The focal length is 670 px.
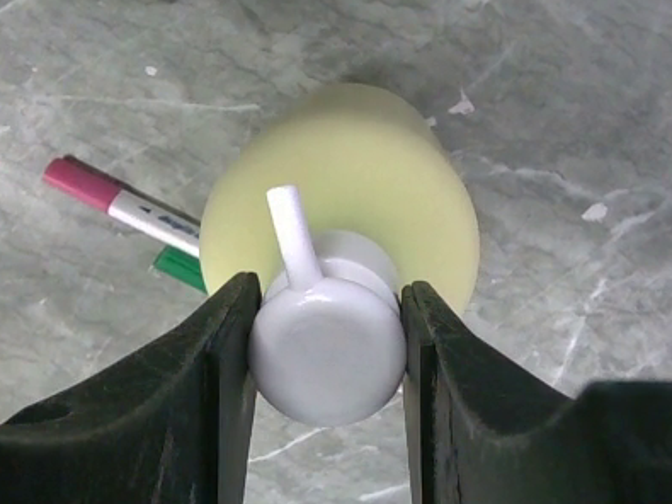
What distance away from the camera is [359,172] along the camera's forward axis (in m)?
0.166

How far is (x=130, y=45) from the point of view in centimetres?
27.3

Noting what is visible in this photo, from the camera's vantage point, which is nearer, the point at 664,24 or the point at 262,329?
the point at 262,329

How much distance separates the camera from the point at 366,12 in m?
0.268

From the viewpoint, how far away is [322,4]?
267mm

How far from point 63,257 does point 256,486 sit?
143 mm

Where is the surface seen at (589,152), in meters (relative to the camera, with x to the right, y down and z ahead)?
(0.111, -0.043, 0.285)

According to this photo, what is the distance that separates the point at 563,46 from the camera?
0.891 feet

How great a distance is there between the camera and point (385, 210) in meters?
0.170

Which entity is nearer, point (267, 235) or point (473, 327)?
point (267, 235)

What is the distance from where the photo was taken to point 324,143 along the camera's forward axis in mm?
168

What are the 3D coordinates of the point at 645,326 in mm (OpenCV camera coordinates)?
(145, 35, 310)

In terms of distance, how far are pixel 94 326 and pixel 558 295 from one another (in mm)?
213

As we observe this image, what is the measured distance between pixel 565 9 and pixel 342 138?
0.154m

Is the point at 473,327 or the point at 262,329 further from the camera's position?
the point at 473,327

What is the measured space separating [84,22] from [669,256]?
27.4 centimetres

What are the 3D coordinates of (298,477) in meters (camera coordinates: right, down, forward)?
(-0.018, 0.110, 0.334)

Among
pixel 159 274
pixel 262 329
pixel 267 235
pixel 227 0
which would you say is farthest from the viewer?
pixel 159 274

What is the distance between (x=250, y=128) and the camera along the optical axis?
11.13 inches

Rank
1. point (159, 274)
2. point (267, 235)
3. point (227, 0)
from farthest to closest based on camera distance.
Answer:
1. point (159, 274)
2. point (227, 0)
3. point (267, 235)

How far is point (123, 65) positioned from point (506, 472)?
0.860ft

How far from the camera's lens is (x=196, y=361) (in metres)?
0.092

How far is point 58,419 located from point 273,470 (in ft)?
0.910
